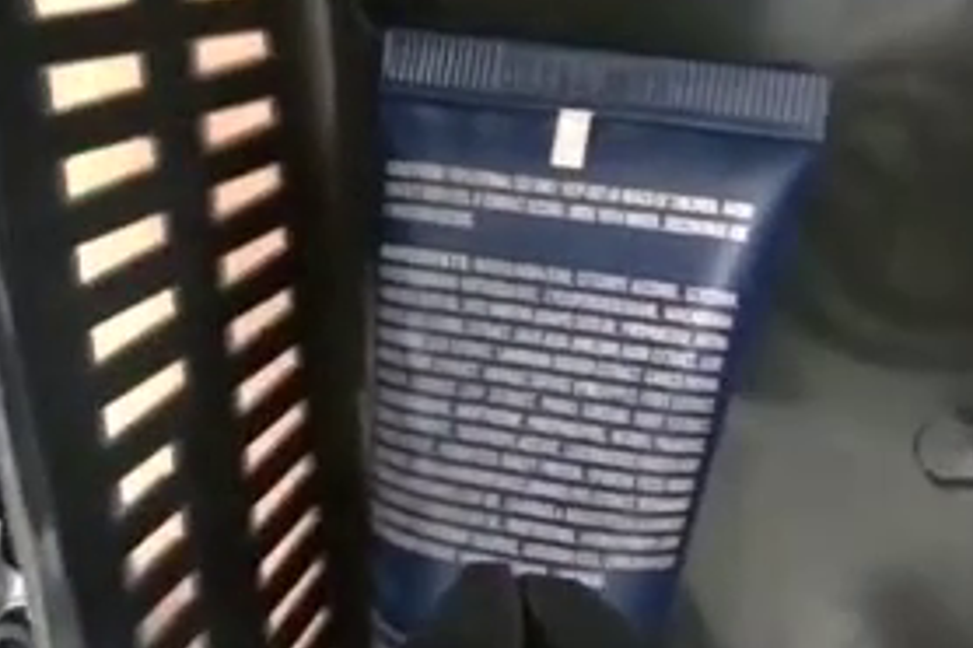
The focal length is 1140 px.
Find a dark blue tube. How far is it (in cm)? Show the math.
Location: (589, 302)
Edge pixels: (369, 340), (736, 353)
Size in pixels = √((736 − 369)² + (353 − 340)²) = 367 px
True size ≈ 3.8 cm
Depth = focal length × true size ÷ size in pixels = 1140 × 3.8 ÷ 367 = 11.8 cm
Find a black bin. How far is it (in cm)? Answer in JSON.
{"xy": [971, 302], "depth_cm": 12.1}
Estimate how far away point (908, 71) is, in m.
0.114
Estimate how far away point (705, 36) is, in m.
0.115
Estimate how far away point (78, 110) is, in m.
0.089
